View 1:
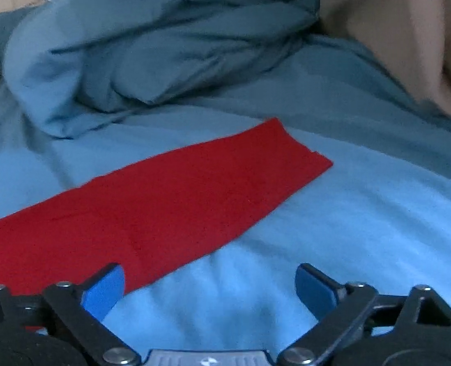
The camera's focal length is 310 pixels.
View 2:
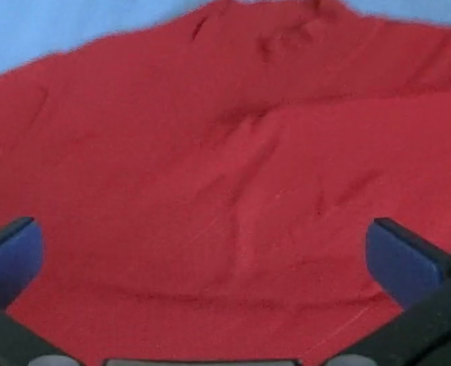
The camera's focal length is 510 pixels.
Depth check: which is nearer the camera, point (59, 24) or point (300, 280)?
point (300, 280)
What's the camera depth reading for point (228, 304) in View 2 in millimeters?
~277 mm
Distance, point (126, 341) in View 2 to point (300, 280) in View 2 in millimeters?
~102 mm
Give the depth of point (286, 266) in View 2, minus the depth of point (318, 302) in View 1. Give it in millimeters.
182 mm
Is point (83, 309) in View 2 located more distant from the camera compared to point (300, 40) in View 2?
no
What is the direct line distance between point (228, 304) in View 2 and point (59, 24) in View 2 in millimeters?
~299 mm
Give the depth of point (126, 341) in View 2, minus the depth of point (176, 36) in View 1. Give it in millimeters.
-74 mm
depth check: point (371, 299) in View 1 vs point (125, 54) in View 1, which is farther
point (125, 54) in View 1
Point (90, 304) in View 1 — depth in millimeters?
~90 mm
